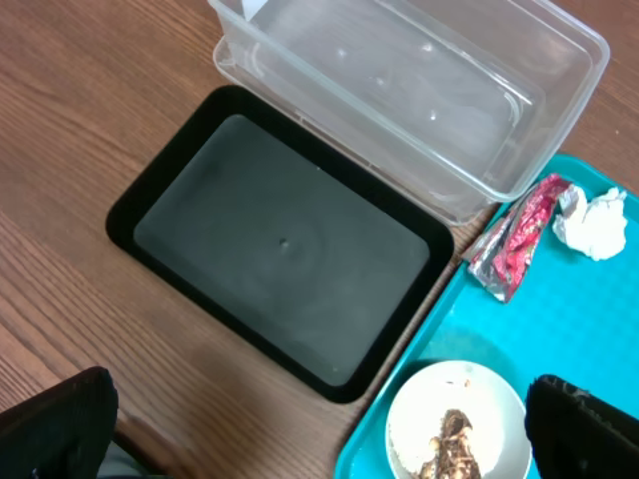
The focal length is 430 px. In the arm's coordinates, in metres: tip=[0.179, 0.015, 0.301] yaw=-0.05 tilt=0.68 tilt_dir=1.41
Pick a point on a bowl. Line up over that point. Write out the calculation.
Bowl: pixel (453, 385)
Spot straight below the gripper: (290, 350)
Offset right in the image ≈ 0.145 m
Offset up in the image ≈ -0.029 m
Image right, in the arm's axes = (cos(yaw), sin(yaw)) = (cos(-0.05), sin(-0.05)) = (0.999, -0.050)
Image up, in the arm's axes = (-sin(yaw), cos(yaw)) = (0.050, 0.999)
Move = offset right * image right + offset up * image up = 0.145 * (0.999, -0.050) + (-0.029) * (0.050, 0.999) = (0.143, -0.036) m
New position = tip + move = (0.179, 0.015) + (0.143, -0.036) = (0.322, -0.021) m
Length of the move = sqrt(0.143^2 + (-0.036)^2) = 0.147 m
Already lined up (within 0.02 m)? 0.147 >= 0.02, so no
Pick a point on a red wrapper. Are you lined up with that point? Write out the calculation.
Red wrapper: pixel (501, 252)
Spot straight below the gripper: (290, 350)
Offset right in the image ≈ 0.193 m
Offset up in the image ≈ 0.091 m
Image right, in the arm's axes = (cos(yaw), sin(yaw)) = (cos(-0.05), sin(-0.05)) = (0.999, -0.050)
Image up, in the arm's axes = (-sin(yaw), cos(yaw)) = (0.050, 0.999)
Move = offset right * image right + offset up * image up = 0.193 * (0.999, -0.050) + 0.091 * (0.050, 0.999) = (0.197, 0.081) m
New position = tip + move = (0.179, 0.015) + (0.197, 0.081) = (0.376, 0.096) m
Length of the move = sqrt(0.197^2 + 0.081^2) = 0.213 m
Lined up (within 0.02 m)? 0.213 >= 0.02, so no
